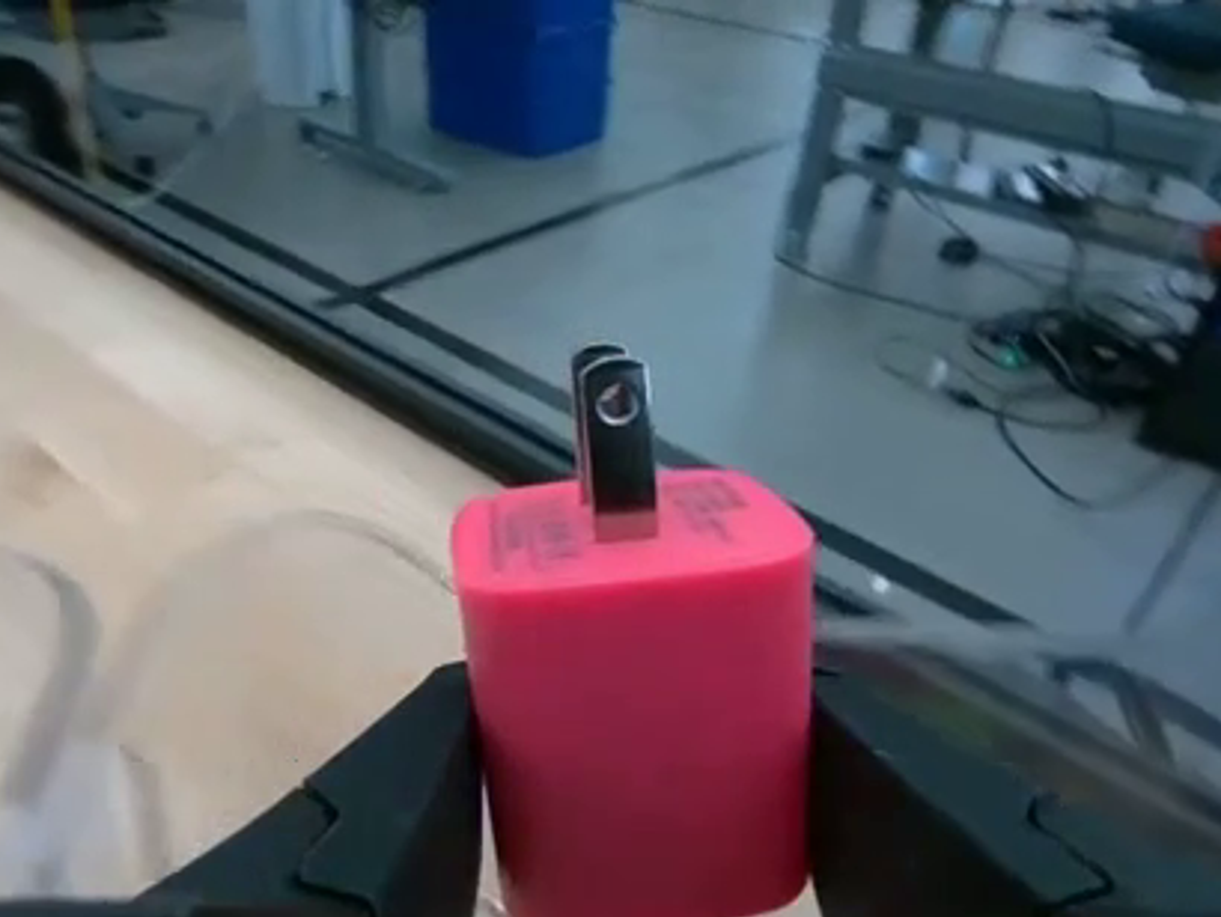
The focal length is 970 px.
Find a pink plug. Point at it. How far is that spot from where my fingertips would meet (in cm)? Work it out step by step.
Where the fingertips would meet: at (633, 707), depth: about 10.9 cm
Pink plug: at (632, 692), depth: about 8.7 cm
Ahead = object depth - fingertip depth = 8.7 - 10.9 = -2.2 cm
Right of the fingertips: about -0.2 cm
Down from the fingertips: about -0.5 cm
Total distance = sqrt(ahead^2 + right^2 + down^2) = sqrt((-2.2)^2 + (-0.2)^2 + (-0.5)^2) = 2.3 cm
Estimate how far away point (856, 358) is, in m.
2.22
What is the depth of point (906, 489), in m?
1.84
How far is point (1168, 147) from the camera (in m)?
2.10
